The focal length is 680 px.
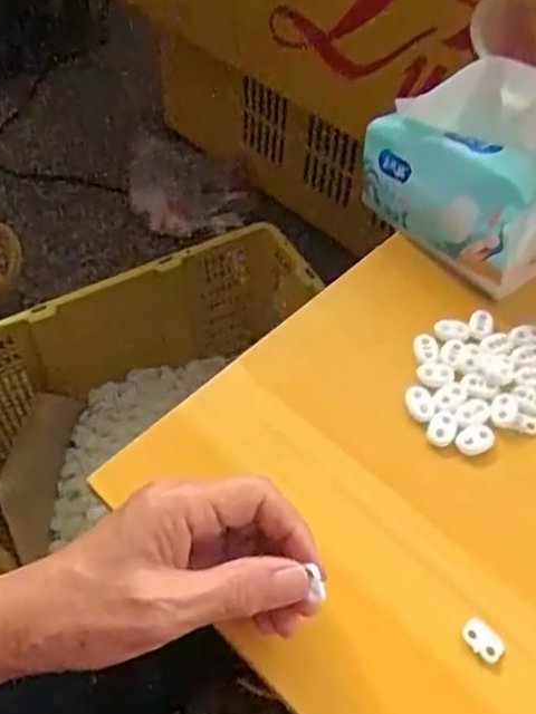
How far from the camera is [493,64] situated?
1.397 feet

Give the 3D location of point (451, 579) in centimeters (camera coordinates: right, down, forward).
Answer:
(9.2, 11.1, 35.3)

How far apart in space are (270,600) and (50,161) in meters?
0.889

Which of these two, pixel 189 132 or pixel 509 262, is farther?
pixel 189 132

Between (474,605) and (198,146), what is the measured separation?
3.119 feet

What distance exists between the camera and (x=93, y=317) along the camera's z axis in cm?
84.6

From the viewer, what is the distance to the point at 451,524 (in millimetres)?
369

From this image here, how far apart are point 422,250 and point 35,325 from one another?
50.9 cm

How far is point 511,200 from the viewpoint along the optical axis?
0.413 meters

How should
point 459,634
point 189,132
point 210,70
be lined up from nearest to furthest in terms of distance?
point 459,634, point 210,70, point 189,132

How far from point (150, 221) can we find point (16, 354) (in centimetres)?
44.4

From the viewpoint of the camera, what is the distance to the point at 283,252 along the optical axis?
35.61 inches

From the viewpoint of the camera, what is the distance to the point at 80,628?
0.279 metres

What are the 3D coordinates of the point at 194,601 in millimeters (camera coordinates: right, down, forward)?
(-29, 98, 285)

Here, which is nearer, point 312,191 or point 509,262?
point 509,262

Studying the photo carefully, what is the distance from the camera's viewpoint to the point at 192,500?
29.9 centimetres

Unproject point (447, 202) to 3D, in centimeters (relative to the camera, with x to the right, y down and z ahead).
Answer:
(12.2, -10.6, 45.8)

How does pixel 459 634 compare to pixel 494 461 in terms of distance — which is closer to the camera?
pixel 459 634

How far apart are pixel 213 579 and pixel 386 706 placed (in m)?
0.103

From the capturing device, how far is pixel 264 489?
12.05 inches

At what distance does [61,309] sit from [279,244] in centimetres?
28.7

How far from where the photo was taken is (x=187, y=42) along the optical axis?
85.7 centimetres

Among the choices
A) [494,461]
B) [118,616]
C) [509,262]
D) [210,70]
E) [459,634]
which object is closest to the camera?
[118,616]
